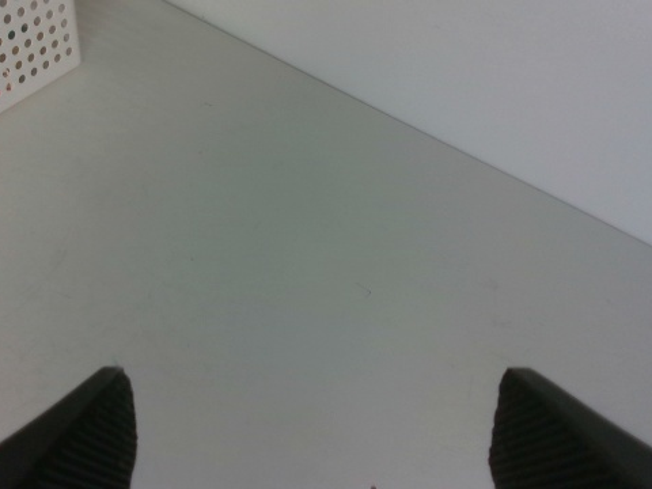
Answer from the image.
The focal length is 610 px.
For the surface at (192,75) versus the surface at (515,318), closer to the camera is the surface at (515,318).
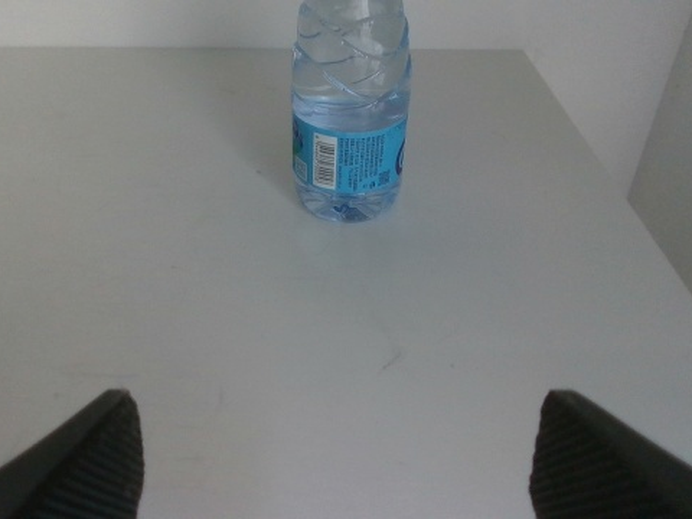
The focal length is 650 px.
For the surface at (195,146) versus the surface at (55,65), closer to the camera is the surface at (195,146).
